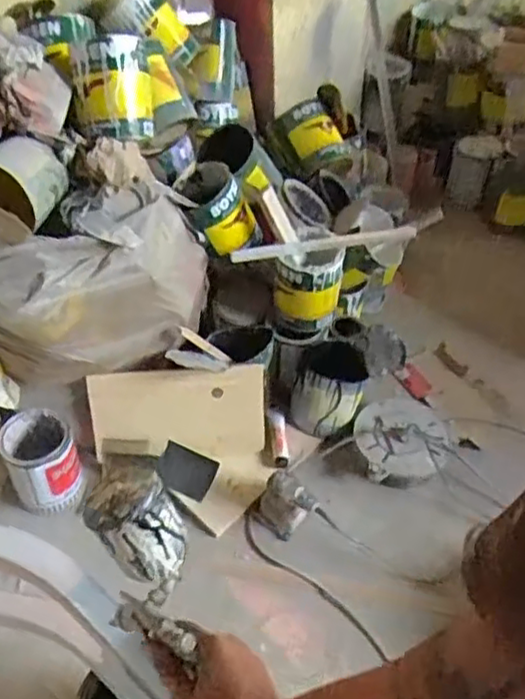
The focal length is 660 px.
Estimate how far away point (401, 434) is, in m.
1.613
